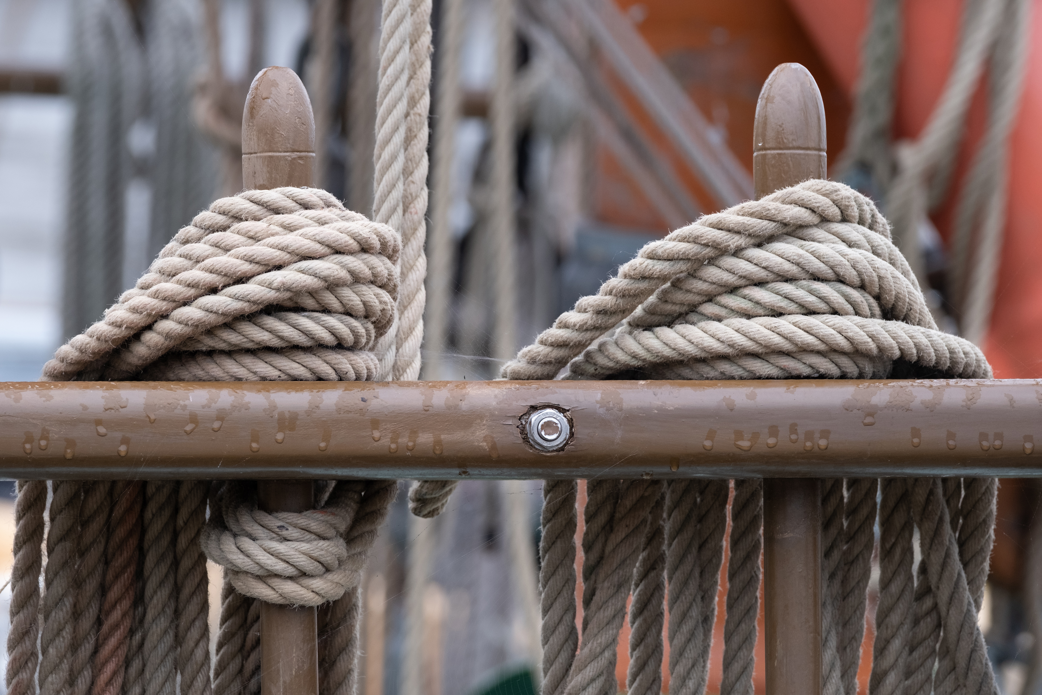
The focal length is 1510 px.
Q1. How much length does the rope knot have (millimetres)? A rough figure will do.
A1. 85

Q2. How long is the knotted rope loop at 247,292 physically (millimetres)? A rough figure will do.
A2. 190

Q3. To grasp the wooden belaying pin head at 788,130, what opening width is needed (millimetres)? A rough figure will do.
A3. 38

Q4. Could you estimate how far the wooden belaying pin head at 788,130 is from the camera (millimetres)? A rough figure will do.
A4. 791

